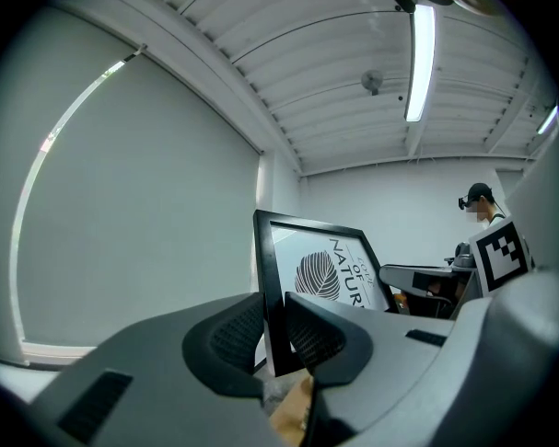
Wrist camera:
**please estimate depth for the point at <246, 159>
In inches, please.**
67

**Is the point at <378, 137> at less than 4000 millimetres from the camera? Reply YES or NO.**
YES.

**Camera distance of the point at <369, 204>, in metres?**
2.20

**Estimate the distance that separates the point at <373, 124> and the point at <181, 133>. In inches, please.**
104

